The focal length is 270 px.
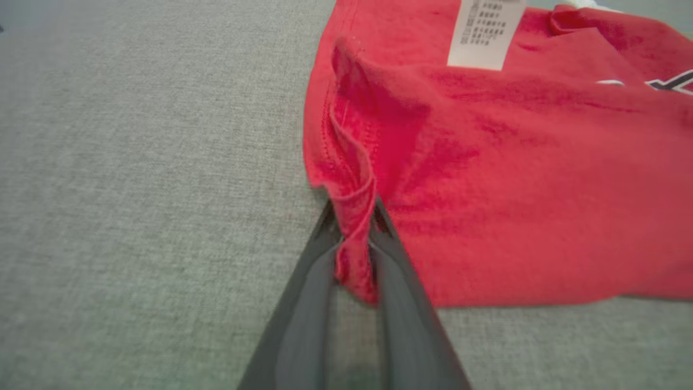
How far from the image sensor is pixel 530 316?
0.080m

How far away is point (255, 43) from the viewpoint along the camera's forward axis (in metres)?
0.159

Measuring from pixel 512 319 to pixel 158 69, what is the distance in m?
0.194

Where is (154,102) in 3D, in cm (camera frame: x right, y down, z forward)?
(-9.2, -3.8, 12.3)

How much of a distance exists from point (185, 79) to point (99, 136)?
0.155 feet

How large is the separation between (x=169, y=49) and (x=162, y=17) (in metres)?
0.052

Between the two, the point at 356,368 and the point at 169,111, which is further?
the point at 169,111

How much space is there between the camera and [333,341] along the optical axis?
0.072 meters

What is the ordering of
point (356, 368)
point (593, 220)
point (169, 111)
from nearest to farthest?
point (356, 368) < point (593, 220) < point (169, 111)

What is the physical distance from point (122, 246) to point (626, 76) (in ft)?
0.817

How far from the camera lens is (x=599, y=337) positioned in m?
0.076

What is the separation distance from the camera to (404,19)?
0.161 metres

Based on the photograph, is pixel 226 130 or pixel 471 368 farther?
pixel 226 130

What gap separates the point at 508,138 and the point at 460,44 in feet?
0.146

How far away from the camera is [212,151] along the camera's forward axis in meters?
0.107

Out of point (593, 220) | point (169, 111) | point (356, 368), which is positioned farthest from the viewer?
point (169, 111)

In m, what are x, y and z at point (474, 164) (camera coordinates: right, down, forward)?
(0.049, -0.007, 0.103)

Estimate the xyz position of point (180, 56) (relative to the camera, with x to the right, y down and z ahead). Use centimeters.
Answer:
(-9.6, -7.2, 14.8)

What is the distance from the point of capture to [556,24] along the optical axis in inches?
7.39

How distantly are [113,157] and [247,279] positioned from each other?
0.255ft

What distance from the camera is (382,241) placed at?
79 mm

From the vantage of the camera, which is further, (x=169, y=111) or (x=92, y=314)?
(x=169, y=111)

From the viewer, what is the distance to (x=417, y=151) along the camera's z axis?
0.101 metres
